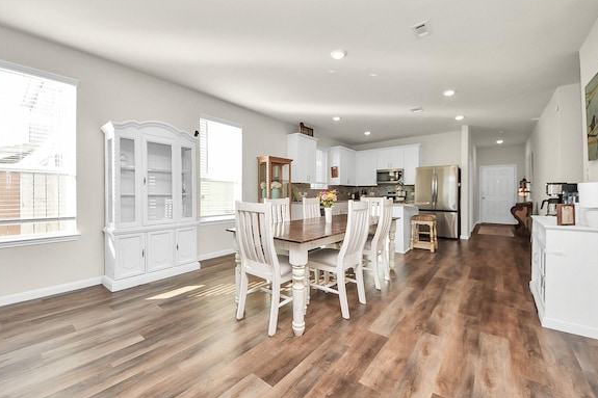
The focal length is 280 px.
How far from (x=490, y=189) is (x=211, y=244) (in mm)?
9747

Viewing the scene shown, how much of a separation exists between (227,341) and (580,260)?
2.75 meters

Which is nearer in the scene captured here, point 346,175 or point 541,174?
point 541,174

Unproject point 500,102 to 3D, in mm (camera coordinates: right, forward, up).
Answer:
(3442, 4952, 1650)

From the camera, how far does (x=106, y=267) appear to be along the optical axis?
327 centimetres

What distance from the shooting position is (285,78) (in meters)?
3.82

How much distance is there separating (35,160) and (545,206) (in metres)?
7.48

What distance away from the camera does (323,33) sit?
2.77m

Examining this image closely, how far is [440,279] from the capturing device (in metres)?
3.56

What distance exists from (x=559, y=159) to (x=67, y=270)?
6.58 m

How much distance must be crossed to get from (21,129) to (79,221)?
1.08 m

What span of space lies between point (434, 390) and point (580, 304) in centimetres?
157

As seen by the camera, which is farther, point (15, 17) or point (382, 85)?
point (382, 85)

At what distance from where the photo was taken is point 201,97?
4.44 metres

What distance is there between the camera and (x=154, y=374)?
1644 millimetres

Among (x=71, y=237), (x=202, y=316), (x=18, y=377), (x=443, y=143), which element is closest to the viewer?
(x=18, y=377)

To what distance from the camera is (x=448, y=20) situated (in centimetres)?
258

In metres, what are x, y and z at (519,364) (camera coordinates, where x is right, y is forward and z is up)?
(1.40, 1.81, -1.06)

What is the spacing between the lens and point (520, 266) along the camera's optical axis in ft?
13.7

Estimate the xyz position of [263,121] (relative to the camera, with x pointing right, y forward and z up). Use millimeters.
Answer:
(-720, 5604, 1557)

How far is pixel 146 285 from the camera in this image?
326 centimetres

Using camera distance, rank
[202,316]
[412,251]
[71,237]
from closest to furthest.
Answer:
[202,316] → [71,237] → [412,251]

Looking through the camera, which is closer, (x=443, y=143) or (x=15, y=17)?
(x=15, y=17)
